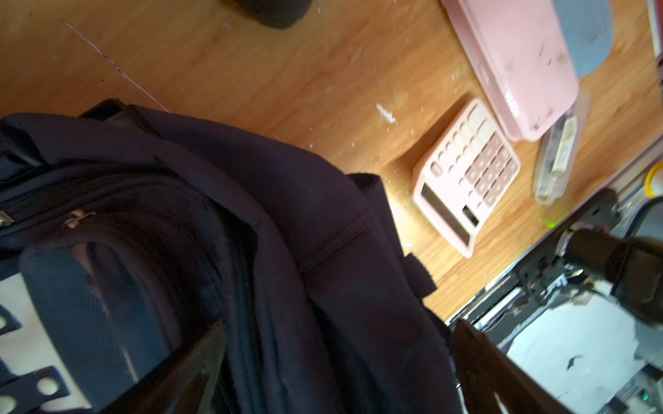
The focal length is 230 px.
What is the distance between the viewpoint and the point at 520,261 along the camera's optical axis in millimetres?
365

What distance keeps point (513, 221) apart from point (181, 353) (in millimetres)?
411

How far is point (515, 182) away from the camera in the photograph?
12.86 inches

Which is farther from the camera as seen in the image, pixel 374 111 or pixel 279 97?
pixel 374 111

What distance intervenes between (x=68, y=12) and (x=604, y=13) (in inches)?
20.71

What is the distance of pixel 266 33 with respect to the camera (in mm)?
221

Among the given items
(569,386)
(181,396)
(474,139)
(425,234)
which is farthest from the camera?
(569,386)

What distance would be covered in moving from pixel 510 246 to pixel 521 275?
5.5 centimetres

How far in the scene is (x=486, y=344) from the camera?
7.6 centimetres

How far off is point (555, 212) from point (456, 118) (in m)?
0.242

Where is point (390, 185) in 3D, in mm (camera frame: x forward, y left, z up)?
(286, -67, 16)

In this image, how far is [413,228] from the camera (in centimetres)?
30.8

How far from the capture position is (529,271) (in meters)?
0.369

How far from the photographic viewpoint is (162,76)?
21.1cm

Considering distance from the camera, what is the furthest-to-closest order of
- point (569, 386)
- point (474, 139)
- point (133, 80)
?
1. point (569, 386)
2. point (474, 139)
3. point (133, 80)

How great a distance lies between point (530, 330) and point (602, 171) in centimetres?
27.1

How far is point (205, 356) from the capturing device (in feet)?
0.295

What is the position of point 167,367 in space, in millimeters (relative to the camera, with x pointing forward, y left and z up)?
(71, 52, -48)

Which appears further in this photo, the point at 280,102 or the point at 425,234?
the point at 425,234

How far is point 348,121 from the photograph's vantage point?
257 millimetres

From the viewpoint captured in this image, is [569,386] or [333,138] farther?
[569,386]

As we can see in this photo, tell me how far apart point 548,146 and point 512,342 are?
316mm

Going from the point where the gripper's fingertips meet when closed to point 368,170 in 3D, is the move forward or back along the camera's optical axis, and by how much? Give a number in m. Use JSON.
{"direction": "forward", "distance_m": 0.181}

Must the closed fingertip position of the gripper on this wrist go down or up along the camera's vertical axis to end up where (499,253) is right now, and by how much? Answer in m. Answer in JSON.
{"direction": "down", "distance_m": 0.026}

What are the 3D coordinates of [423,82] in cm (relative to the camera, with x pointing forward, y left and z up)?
(26.6, -9.9, 12.5)

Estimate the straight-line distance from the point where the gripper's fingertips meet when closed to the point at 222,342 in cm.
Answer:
4.8

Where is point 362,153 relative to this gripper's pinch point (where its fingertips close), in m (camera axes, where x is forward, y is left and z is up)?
(0.175, -0.031, 0.101)
